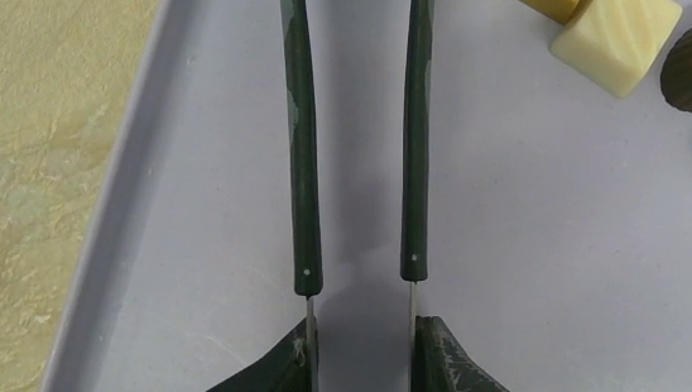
When the point at column 277, row 387 and the point at column 29, row 339 are compared by camera distance, the farther is the point at column 29, row 339.
The point at column 423, row 61 has a depth from the camera of 0.146 m.
The distance between the camera and the point at column 282, row 101 comes out to 0.159 m.
A string stretched from the point at column 423, row 61 to the point at column 29, row 339 would measure 0.133 m.
The point at column 52, row 94 sits 0.163 m from the camera.
